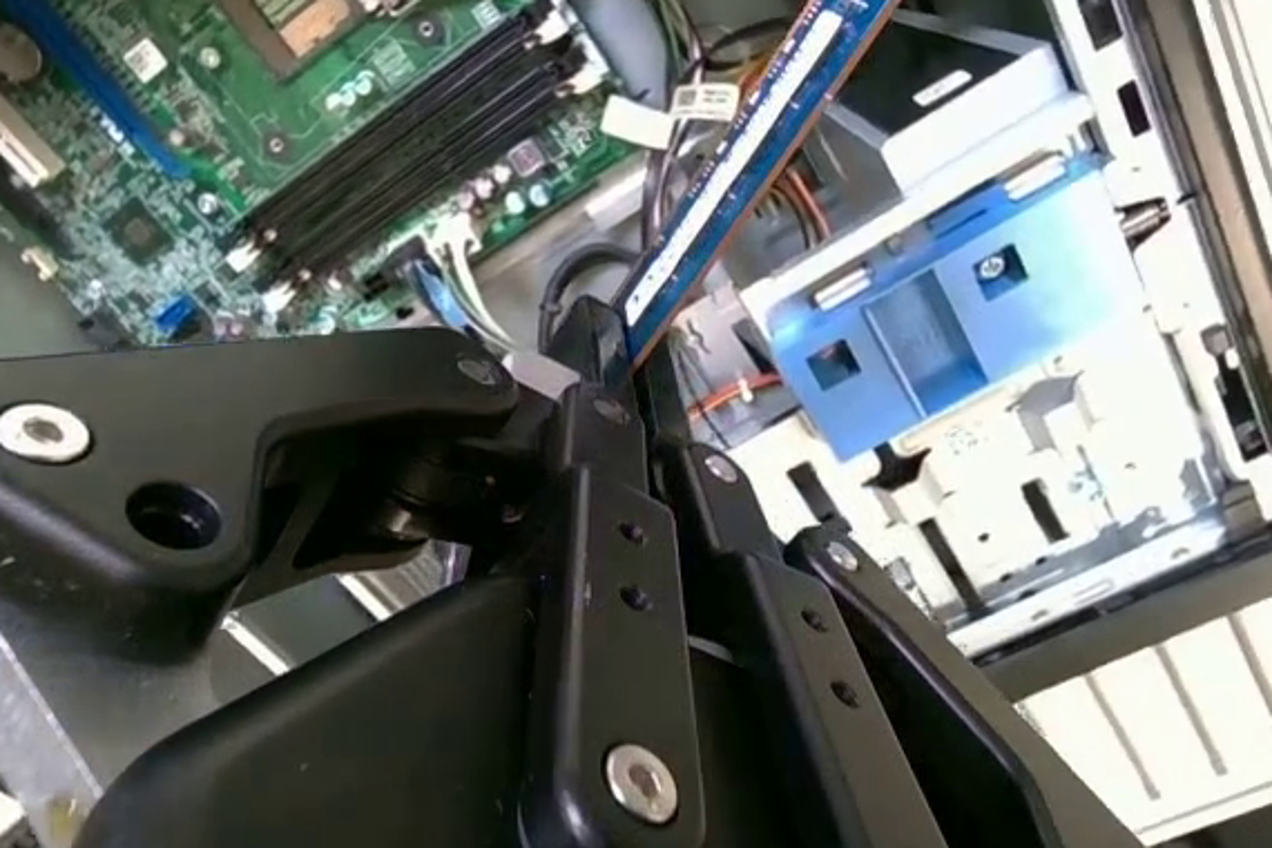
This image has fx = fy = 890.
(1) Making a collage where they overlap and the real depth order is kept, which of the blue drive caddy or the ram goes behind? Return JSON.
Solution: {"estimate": "the blue drive caddy"}
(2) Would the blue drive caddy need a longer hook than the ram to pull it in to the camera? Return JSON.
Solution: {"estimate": "yes"}
